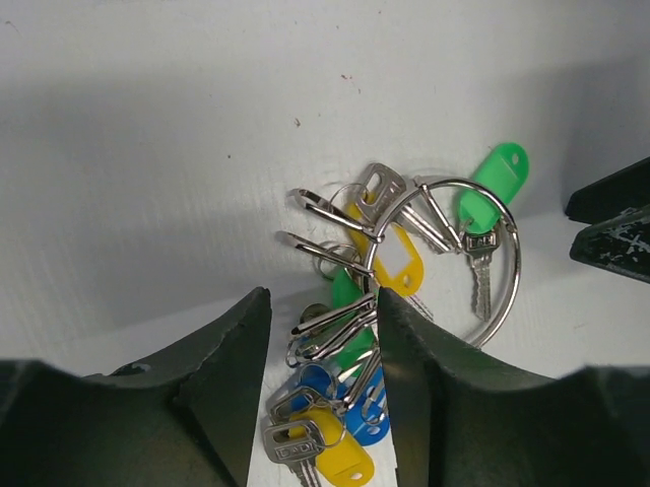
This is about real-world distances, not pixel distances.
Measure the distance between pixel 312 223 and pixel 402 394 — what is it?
8.0 centimetres

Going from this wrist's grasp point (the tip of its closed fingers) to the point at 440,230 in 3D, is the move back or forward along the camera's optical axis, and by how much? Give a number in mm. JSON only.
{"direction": "forward", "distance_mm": 28}

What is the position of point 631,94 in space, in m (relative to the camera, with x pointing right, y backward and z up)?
(0.159, -0.205, 0.080)

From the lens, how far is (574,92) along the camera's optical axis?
194mm

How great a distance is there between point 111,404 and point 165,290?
10.7 centimetres

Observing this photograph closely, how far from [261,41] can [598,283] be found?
20.7 centimetres

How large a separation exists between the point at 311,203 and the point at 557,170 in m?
0.128

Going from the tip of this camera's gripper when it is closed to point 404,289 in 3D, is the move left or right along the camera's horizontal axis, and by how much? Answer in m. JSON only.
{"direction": "right", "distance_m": 0.034}

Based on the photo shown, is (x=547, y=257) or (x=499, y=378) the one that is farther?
(x=547, y=257)

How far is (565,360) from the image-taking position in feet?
0.690

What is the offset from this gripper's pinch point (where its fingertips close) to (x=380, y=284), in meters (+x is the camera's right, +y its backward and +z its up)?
(0.023, -0.019, 0.002)

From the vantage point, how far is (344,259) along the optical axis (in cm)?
16.3

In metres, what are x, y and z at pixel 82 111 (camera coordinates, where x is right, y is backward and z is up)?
(-0.082, -0.133, 0.046)

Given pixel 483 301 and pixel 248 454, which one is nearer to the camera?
pixel 248 454

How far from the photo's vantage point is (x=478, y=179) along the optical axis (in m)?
0.180

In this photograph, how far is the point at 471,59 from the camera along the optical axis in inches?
6.90

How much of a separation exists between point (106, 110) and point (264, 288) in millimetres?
84

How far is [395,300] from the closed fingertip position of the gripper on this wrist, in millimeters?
32

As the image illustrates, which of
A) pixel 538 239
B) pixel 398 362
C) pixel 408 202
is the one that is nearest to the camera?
pixel 398 362

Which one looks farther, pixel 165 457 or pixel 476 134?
pixel 476 134

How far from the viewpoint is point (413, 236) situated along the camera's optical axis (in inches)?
6.93

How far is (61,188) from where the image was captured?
13.4 centimetres

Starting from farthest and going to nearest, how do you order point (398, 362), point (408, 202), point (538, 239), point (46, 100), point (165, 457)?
1. point (538, 239)
2. point (408, 202)
3. point (46, 100)
4. point (398, 362)
5. point (165, 457)

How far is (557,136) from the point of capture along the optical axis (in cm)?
19.4

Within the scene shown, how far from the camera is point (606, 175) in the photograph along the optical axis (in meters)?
0.206

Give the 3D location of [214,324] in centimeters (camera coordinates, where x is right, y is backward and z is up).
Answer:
(-2.9, -10.5, -2.0)

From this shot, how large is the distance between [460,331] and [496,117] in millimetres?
101
